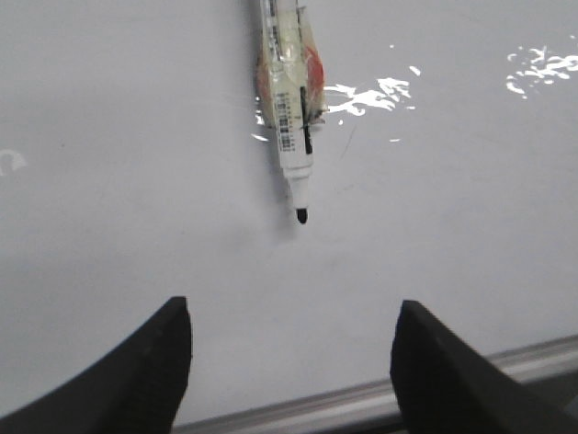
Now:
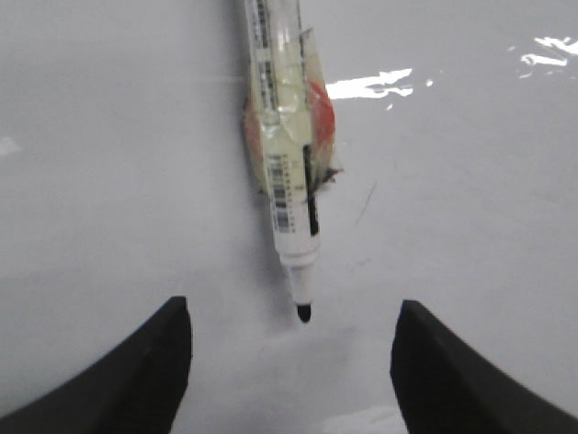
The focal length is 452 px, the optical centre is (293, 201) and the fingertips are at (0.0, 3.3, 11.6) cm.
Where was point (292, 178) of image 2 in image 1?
[292, 110]
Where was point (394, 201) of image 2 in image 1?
[369, 140]
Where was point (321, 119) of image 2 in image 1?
[313, 72]
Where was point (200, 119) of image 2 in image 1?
[225, 75]
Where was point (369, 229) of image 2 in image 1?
[351, 161]
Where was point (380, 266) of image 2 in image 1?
[361, 190]
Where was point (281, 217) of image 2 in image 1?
[285, 140]
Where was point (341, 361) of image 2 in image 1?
[332, 266]
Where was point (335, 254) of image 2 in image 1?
[325, 179]
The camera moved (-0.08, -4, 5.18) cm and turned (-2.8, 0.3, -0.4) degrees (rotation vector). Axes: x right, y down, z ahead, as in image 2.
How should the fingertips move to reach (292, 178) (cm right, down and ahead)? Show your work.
Same point in image 1: (292, 110)
Lens distortion: small
Without the rotation = (292, 110) rotated by (2.8, -0.3, 0.4) degrees = (290, 87)
Shift in y = 87 - 178 = -91 px
Pixels from centre = 87 - 201 = -114 px
Depth = (focal length * move down - pixels from centre * move ahead) / shift = (452 * (-4) - (-114) * 5.18) / (-91) = (-1808 - (-590.52)) / (-91) = -1217.48 / (-91) = 13.4 cm
Right of the camera = (x - centre x) * depth / focal length = (292 - 293) * 13.4 / 452 = 0.0 cm
Down from the camera = (y - centre y) * depth / focal length = (178 - 201) * 13.4 / 452 = -0.7 cm
Offset = (right, down, depth) - fingertips = (0.0, -0.7, 13.4) - (0.0, 3.3, 11.6) = (0.0, -4.0, 1.8) cm
Between the fingers? no
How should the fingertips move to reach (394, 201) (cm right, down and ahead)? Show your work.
Same point in image 1: (369, 140)
Lens distortion: small
Without the rotation = (369, 140) rotated by (2.8, -0.3, 0.4) degrees = (368, 118)
Shift in y = 118 - 201 = -83 px
Pixels from centre = 118 - 201 = -83 px
Depth = (focal length * move down - pixels from centre * move ahead) / shift = (452 * (-4) - (-83) * 5.18) / (-83) = (-1808 - (-429.94)) / (-83) = -1378.06 / (-83) = 16.6 cm
Right of the camera = (x - centre x) * depth / focal length = (394 - 293) * 16.6 / 452 = 3.7 cm
Down from the camera = (y - centre y) * depth / focal length = (201 - 201) * 16.6 / 452 = 0.0 cm
Offset = (right, down, depth) - fingertips = (3.7, 0.0, 16.6) - (0.0, 3.3, 11.6) = (3.7, -3.3, 5.0) cm
Between the fingers? no
